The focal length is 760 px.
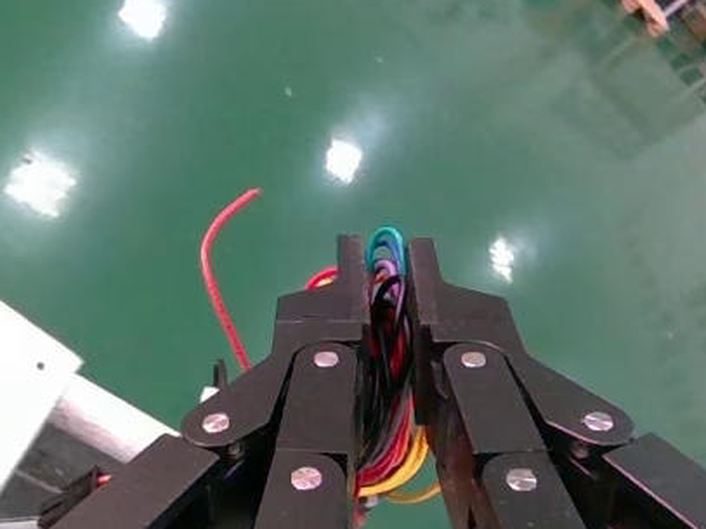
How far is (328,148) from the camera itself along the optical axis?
2.131 metres

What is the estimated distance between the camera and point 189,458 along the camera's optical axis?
0.305ft

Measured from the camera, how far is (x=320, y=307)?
0.424 ft

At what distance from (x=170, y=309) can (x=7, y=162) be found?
1.398ft

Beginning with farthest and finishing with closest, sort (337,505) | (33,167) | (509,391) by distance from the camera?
1. (33,167)
2. (509,391)
3. (337,505)

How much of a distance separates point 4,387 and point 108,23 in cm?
170.3

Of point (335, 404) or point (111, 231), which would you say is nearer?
point (335, 404)

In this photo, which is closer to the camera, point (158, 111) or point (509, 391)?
point (509, 391)

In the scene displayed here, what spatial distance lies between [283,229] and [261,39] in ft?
2.111

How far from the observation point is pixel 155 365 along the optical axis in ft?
4.755

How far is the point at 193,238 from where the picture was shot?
5.435 feet

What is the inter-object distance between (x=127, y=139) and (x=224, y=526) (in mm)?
1671

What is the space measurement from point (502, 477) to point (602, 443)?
16 mm

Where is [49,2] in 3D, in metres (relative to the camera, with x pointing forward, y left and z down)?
(1.704, 0.697, -0.602)

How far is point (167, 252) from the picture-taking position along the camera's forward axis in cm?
159.8

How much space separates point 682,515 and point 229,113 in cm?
192.3

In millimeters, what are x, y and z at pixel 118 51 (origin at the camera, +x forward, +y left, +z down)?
(1777, 558, -508)

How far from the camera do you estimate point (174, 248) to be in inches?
63.41

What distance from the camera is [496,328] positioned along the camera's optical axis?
123 mm

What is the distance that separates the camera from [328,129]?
216.9cm

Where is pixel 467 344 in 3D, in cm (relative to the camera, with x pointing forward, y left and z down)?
(11.8, -1.8, 1.2)

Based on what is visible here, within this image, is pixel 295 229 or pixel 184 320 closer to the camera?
pixel 184 320

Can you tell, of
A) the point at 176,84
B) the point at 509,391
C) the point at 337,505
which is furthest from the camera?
the point at 176,84
